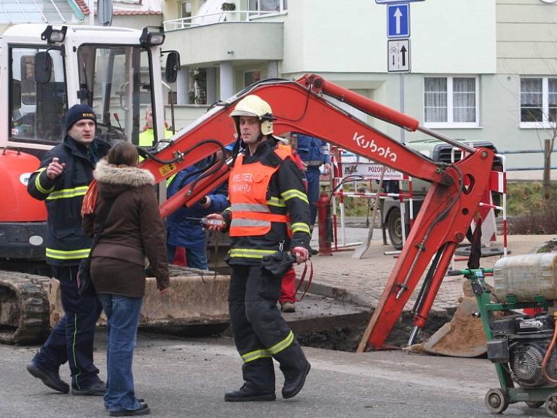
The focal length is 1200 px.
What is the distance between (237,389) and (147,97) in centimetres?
438

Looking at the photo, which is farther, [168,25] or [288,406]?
[168,25]

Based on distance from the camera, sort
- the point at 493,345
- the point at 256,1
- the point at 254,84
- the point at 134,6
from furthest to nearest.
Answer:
the point at 134,6 → the point at 256,1 → the point at 254,84 → the point at 493,345

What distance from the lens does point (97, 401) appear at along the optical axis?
7.83 meters

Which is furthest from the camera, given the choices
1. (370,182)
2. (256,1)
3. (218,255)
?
(256,1)

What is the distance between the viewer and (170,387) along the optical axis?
8.32 m

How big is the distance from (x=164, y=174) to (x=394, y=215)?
7.25 m

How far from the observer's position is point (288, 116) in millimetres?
10124

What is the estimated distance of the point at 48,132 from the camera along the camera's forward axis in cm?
1139

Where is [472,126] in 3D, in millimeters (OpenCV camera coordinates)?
(5581, -2372, 34535)

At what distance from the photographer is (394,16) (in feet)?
44.4

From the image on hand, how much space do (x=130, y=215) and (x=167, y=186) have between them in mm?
4468

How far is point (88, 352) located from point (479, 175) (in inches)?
170

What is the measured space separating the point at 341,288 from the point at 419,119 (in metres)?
21.9

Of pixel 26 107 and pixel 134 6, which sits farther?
pixel 134 6

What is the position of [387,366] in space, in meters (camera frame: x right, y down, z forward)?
(0.87, 1.26, 9.64)

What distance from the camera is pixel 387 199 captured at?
665 inches

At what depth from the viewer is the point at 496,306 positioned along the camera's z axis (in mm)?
7515

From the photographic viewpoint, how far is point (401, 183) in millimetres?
16361

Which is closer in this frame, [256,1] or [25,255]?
[25,255]

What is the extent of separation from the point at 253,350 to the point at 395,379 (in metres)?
1.46

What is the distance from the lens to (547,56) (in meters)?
34.8

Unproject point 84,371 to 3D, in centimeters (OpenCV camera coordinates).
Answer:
(-129, 108, 800)
